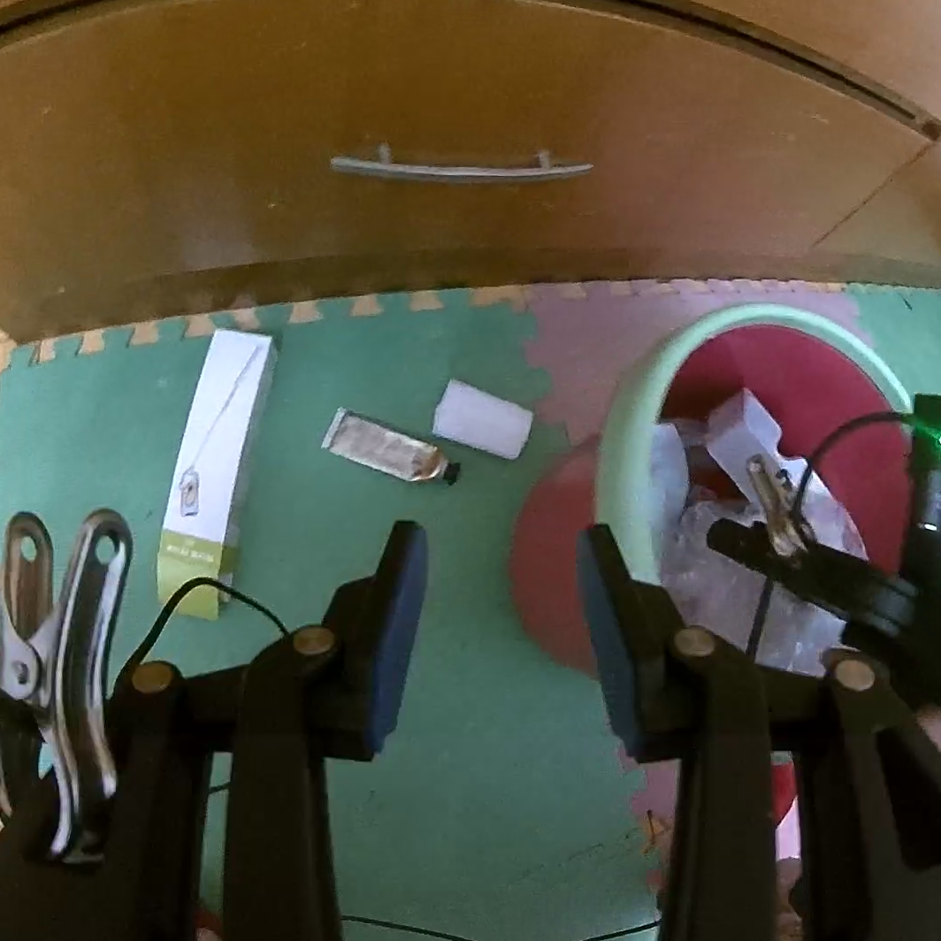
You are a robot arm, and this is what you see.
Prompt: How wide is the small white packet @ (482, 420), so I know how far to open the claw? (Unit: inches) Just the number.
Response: 2.0

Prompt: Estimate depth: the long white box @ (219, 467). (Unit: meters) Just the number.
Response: 0.370

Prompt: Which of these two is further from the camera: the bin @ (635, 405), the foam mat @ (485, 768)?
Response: foam mat

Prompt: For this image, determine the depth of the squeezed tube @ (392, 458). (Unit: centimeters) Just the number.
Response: 44.3

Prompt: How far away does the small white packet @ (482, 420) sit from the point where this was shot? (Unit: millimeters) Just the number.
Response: 468

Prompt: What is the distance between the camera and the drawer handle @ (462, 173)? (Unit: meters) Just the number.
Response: 0.287

